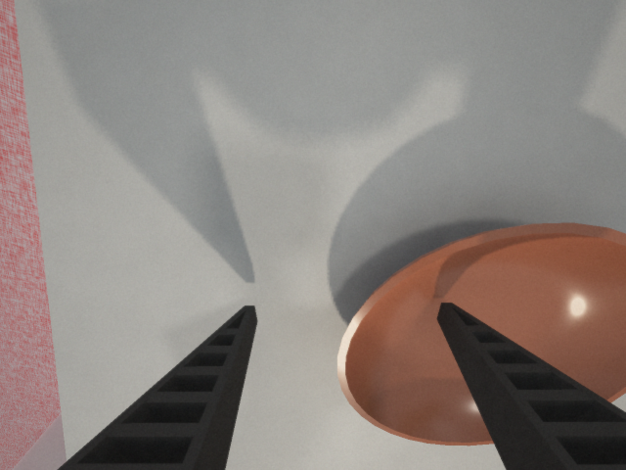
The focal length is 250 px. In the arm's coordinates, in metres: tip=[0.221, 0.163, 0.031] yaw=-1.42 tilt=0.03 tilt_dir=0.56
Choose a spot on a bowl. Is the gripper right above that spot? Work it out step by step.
Bowl: pixel (507, 292)
Spot straight below the gripper: (344, 295)
Gap right in the image ~ 0.064 m
Gap up in the image ~ 0.004 m
Image right, in the arm's axes = (cos(yaw), sin(yaw)) = (cos(-1.42), sin(-1.42)) = (0.150, -0.989)
Image up, in the arm's axes = (-sin(yaw), cos(yaw)) = (0.989, 0.150)
Move = gap right * image right + gap up * image up = 0.064 * (0.150, -0.989) + 0.004 * (0.989, 0.150) = (0.014, -0.063) m
New position = tip + move = (0.221, 0.163) + (0.014, -0.063) = (0.235, 0.100) m
Length of the move = sqrt(0.014**2 + (-0.063)**2) = 0.065 m
Lined up (within 0.02 m)? 0.065 >= 0.02, so no
